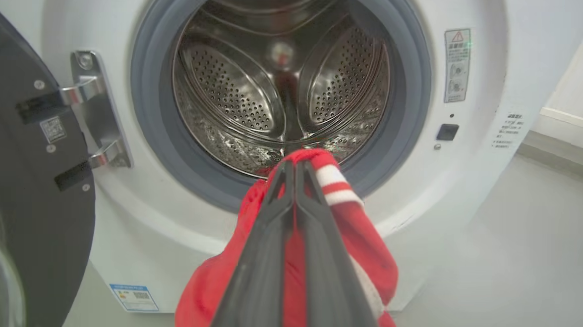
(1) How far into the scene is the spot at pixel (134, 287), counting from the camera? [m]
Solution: 0.466
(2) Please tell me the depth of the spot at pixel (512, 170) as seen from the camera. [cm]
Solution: 113.0
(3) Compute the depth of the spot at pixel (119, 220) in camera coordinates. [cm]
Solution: 35.5
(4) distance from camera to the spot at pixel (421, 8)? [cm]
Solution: 22.3
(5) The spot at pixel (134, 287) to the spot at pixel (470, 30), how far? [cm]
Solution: 64.7
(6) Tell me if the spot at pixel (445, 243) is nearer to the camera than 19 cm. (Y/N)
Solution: N
